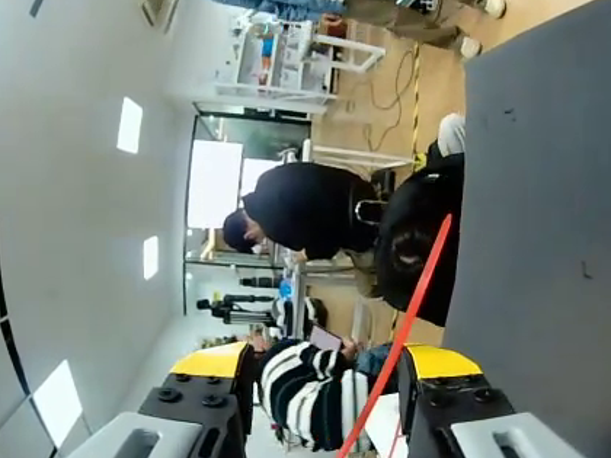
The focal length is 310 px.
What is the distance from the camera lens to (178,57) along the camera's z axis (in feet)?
12.294

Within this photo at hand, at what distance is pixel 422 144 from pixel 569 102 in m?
1.776

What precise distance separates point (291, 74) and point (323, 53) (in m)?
0.567

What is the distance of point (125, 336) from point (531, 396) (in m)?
4.274

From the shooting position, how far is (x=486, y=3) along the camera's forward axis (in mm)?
1023

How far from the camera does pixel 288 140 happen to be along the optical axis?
571.1cm

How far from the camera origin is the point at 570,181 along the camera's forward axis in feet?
0.653

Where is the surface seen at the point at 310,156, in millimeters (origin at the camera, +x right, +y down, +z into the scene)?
(28, -431, 1787)

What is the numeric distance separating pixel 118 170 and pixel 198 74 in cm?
191.4

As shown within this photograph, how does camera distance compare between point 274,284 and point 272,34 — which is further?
point 274,284

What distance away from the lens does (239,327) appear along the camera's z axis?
5014 mm

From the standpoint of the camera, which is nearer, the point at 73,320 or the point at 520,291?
the point at 520,291

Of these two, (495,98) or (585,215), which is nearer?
(585,215)

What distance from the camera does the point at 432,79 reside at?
66.36 inches

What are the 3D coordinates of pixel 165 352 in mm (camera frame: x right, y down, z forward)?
(-2246, 1968, 4231)

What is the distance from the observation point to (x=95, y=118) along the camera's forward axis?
7.371ft

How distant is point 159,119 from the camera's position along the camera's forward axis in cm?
389.8
